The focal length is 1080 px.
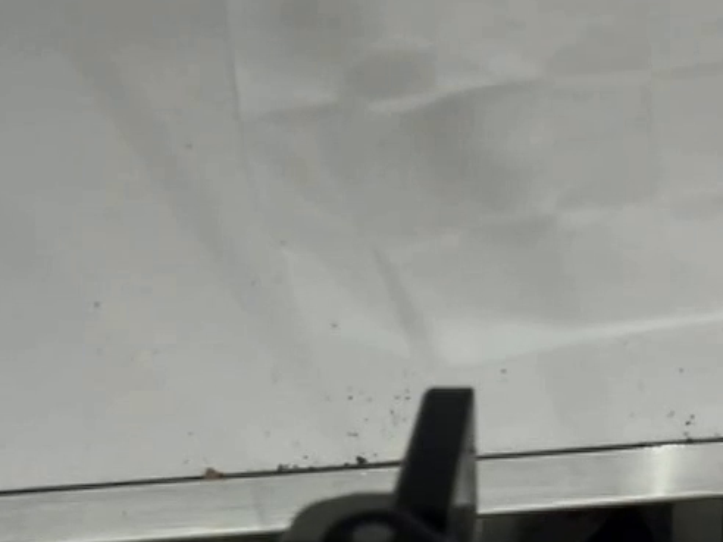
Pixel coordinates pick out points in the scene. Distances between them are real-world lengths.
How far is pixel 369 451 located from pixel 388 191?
0.241 feet

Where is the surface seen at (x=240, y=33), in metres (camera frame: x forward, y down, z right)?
(0.272, -0.057, -0.028)

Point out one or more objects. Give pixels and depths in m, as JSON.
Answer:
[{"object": "creased paper towel", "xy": [612, 105], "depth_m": 0.269}]

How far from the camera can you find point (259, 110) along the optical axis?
10.89 inches

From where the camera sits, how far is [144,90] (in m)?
0.277

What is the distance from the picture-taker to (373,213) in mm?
282

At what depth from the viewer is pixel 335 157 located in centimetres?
27.9

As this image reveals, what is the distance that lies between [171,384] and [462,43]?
11.8cm

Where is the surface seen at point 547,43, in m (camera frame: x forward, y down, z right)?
(0.267, -0.057, 0.046)

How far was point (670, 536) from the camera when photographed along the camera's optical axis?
30.2 centimetres

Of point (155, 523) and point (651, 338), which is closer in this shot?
point (651, 338)

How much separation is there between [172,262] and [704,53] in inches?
5.72

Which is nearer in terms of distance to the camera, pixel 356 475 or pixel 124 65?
pixel 124 65

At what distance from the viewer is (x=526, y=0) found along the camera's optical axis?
264mm

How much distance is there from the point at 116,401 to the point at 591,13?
6.28 inches

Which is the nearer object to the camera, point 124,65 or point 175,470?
point 124,65

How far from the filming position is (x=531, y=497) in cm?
30.0

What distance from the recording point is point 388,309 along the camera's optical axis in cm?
28.9
